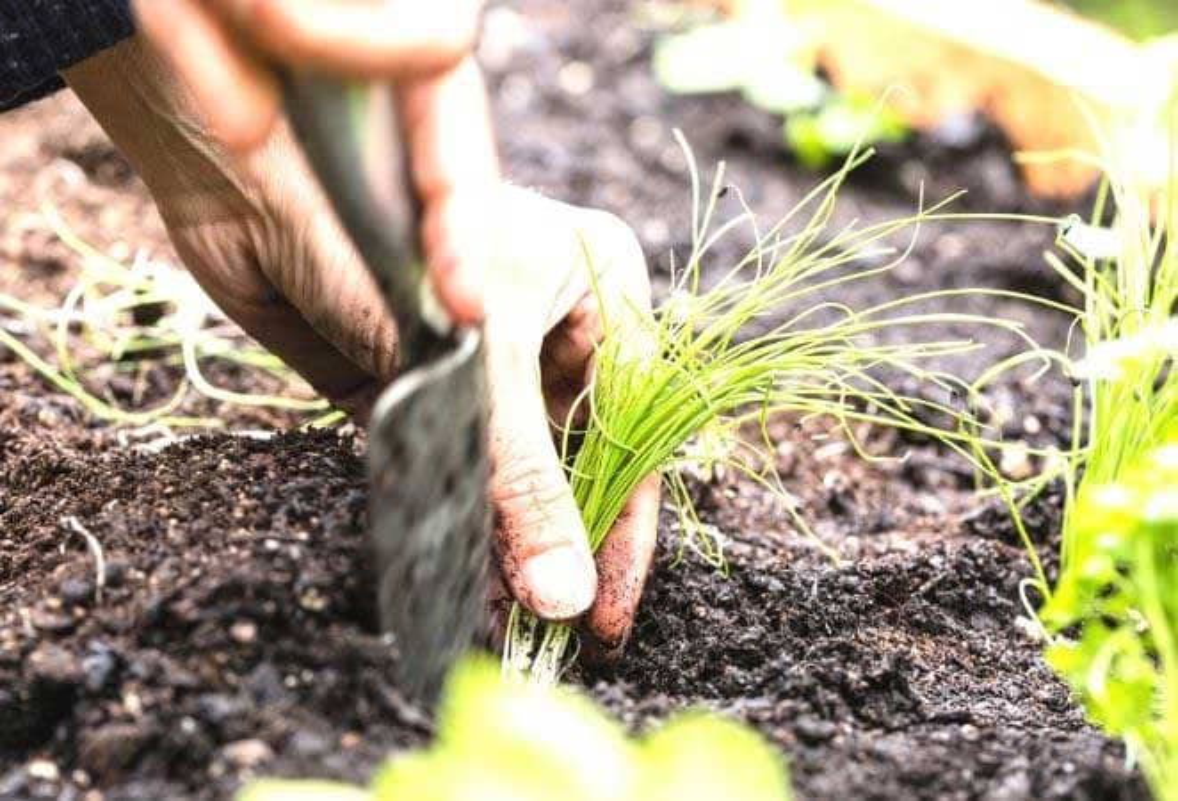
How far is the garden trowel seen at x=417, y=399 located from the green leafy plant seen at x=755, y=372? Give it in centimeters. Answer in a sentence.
Measured in 3D, the distance from the garden trowel seen at x=417, y=399 to the green leafy plant seen at x=755, y=372 is 22.0 cm.
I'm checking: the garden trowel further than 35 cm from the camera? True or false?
True.
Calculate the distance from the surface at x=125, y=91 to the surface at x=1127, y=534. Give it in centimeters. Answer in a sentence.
The surface at x=125, y=91 and the surface at x=1127, y=534 sit about 46.0 cm from each other.
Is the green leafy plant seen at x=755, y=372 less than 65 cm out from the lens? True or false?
False.
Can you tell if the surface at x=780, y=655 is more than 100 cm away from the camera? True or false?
False.
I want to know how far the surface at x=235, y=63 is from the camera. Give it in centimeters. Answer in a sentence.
The camera sees the surface at x=235, y=63 at a depth of 70.2 cm.
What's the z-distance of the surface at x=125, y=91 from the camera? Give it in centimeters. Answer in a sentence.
The photo places the surface at x=125, y=91 at a depth of 93.8 cm.
